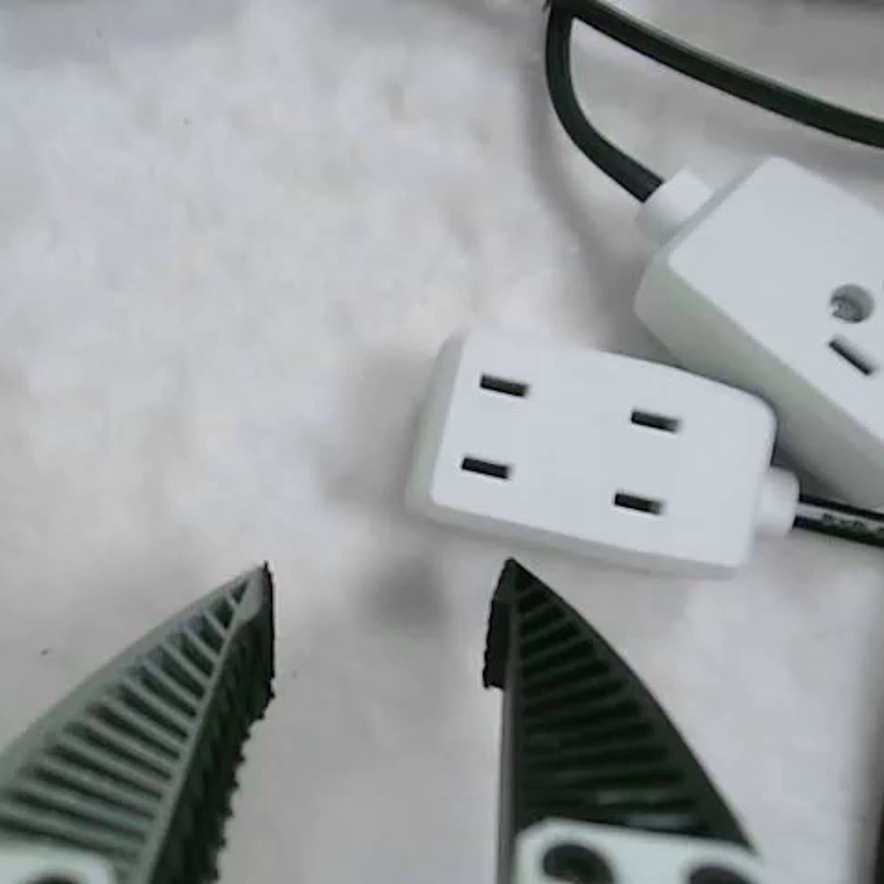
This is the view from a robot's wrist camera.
Query: How wide is the plug at pixel (604,455) where the fingers would close on it?
Result: 2.8 cm
Query: In this picture, how far from the camera is the plug at pixel (604,455)?
Result: 11.8 cm
Query: Estimate the physical length of the plug at pixel (604,455) from the picture.
Result: 5.6 cm
